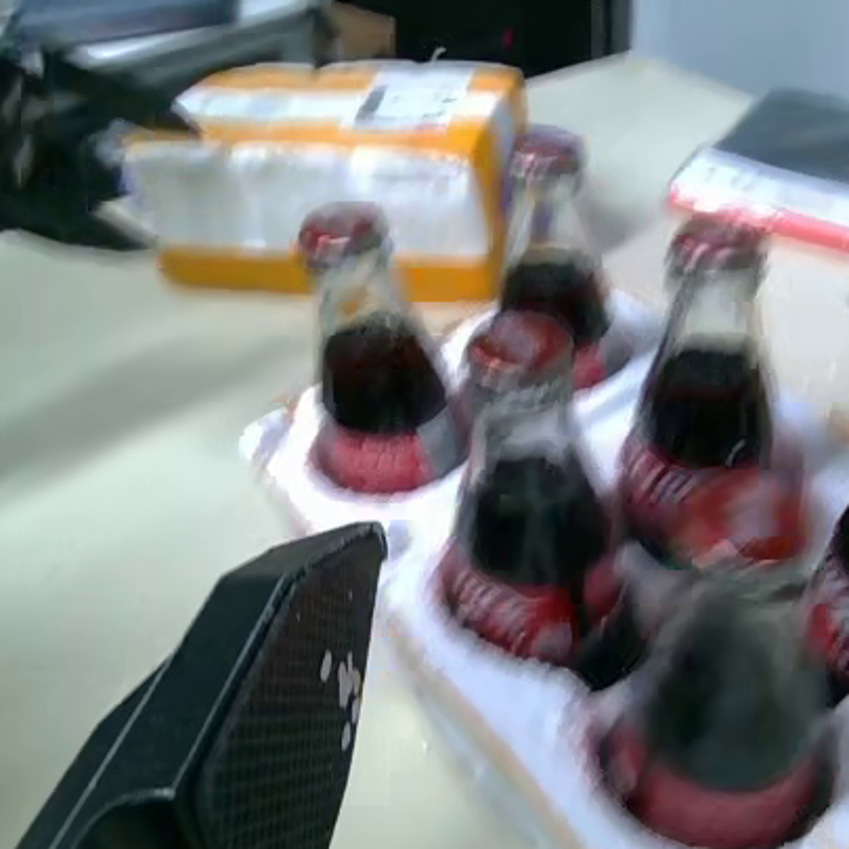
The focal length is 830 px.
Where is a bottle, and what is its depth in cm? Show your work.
Pixel: (393, 434)
Edges: (373, 205), (393, 492)
Size in the image = sqrt((393 - 373)^2 + (492 - 205)^2) = 288 px
True size: about 9.7 cm
Distance = focal length * true size / size in the image = 830 * 9.7 / 288 = 28.0 cm
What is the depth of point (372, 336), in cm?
27.6
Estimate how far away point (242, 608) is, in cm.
7.1
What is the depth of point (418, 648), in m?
0.248
